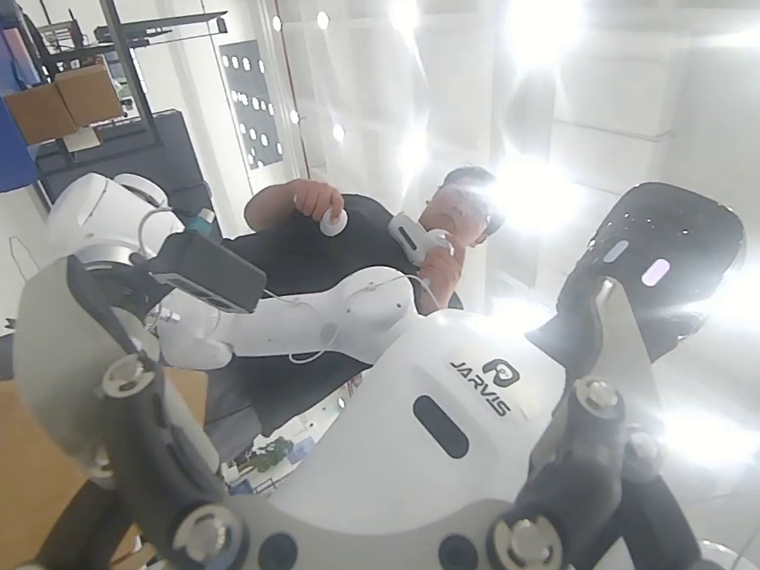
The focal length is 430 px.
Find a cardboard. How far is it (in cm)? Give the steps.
Location: (87, 90)
Edges: (78, 68), (97, 120)
Size in the image = √((97 − 78)² + (120 − 68)²) = 55 px
True size ≈ 8.7 cm
Depth = focal length × true size / size in the image = 430 × 8.7 / 55 = 68.0 cm
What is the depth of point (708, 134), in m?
3.785
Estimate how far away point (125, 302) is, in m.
0.317
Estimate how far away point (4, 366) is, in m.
0.747
